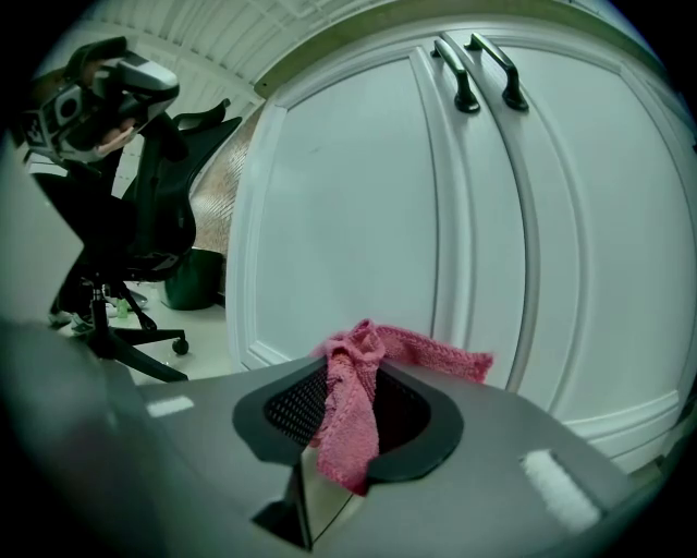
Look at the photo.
Q: The spot at (473,284) or the spot at (328,159), farther from camera?
A: The spot at (328,159)
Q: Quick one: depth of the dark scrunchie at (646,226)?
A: I can't see the dark scrunchie here.
Q: From this vantage point, how far off is the door panel at (350,208)?
A: ~0.120 metres
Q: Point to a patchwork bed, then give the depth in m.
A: I can't tell, because I don't see any patchwork bed.
